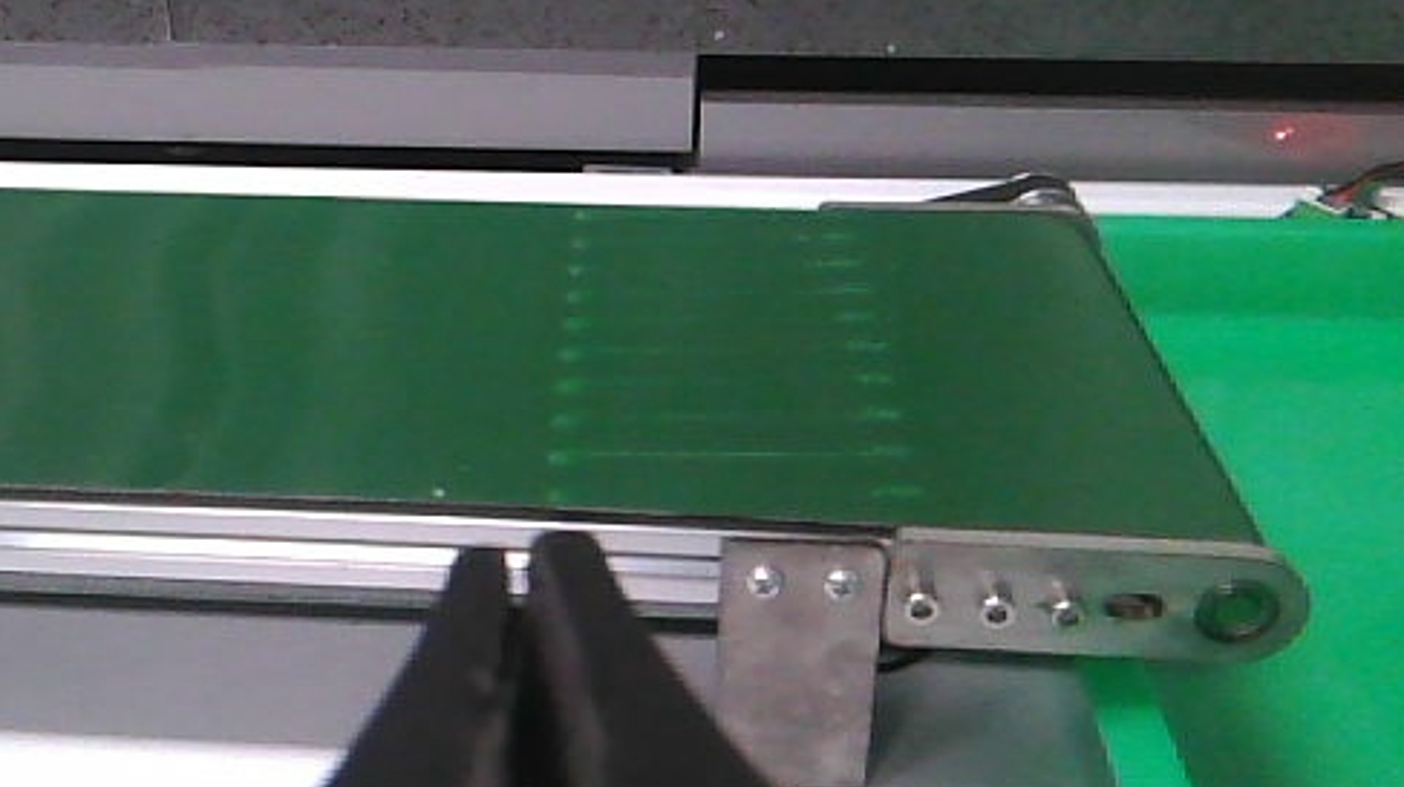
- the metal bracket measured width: 3.3 centimetres
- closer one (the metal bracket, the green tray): the metal bracket
